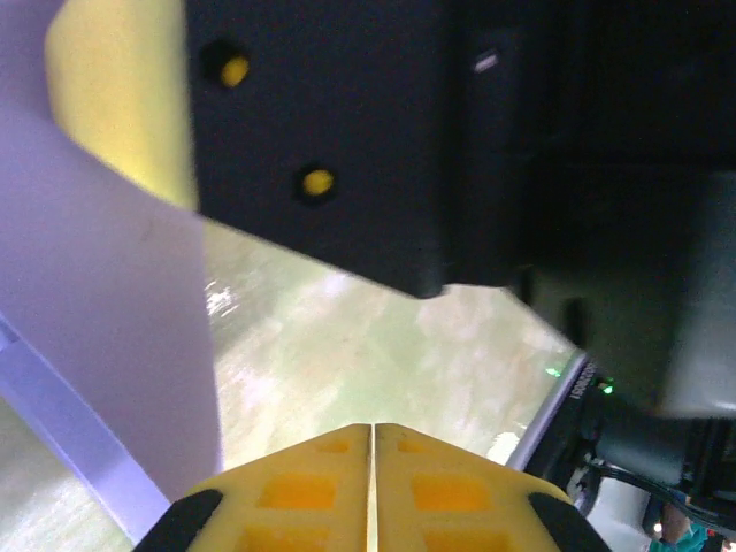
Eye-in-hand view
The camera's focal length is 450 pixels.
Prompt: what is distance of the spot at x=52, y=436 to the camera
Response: 87 mm

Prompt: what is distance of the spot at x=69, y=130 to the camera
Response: 74 mm

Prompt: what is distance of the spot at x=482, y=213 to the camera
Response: 64 mm

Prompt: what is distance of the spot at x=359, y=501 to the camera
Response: 62 mm

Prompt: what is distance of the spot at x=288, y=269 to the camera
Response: 119 mm

